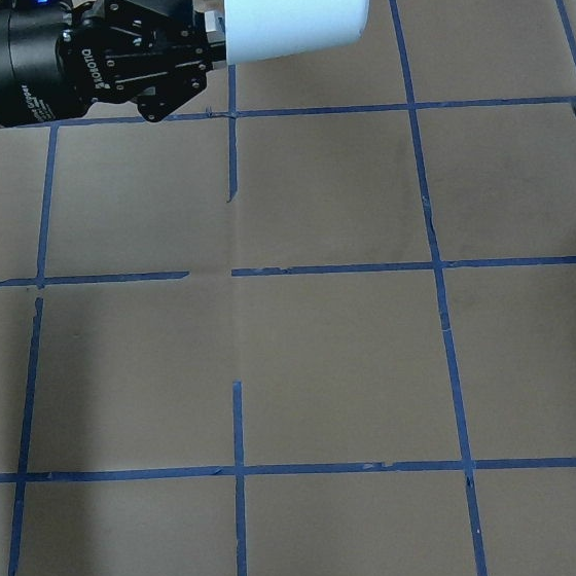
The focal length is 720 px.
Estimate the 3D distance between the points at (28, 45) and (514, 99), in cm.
73.4
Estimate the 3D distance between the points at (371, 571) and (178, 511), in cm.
20.9
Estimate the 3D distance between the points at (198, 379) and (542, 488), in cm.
38.9
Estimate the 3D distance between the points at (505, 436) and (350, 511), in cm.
19.0
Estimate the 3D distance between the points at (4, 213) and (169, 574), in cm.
49.6
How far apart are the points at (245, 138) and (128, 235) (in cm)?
20.6
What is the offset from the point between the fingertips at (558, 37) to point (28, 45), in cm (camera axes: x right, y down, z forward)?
-32.3, 0.0, 1.6
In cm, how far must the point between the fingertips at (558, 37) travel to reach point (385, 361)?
46.4
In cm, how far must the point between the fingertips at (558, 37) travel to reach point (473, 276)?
46.7
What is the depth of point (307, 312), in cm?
86.1
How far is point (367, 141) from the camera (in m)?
0.950
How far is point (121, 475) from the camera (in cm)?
79.1
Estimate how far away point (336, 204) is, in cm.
91.6
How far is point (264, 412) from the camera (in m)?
0.808
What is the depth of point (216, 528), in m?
0.762
